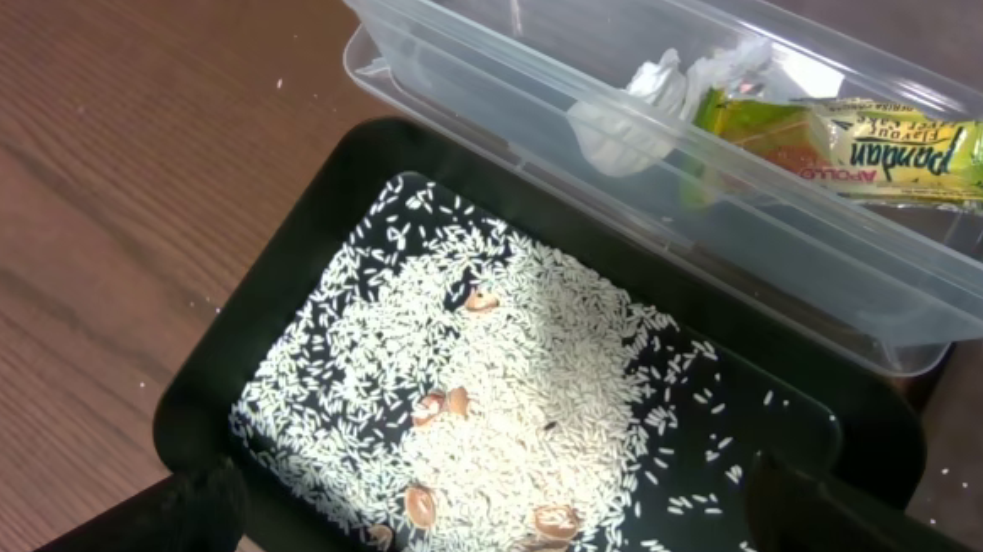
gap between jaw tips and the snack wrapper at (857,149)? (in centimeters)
24.7 centimeters.
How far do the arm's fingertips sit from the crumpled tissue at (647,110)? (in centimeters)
13.1 centimeters.
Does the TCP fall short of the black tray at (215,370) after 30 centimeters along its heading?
No.
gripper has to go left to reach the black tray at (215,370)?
Yes.
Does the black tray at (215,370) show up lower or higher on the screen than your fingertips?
Higher.
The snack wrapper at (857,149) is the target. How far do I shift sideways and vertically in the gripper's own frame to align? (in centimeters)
Right by 16.8 centimeters, up by 2.0 centimeters.
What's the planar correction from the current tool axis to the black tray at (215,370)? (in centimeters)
Left by 12.8 centimeters, down by 7.5 centimeters.
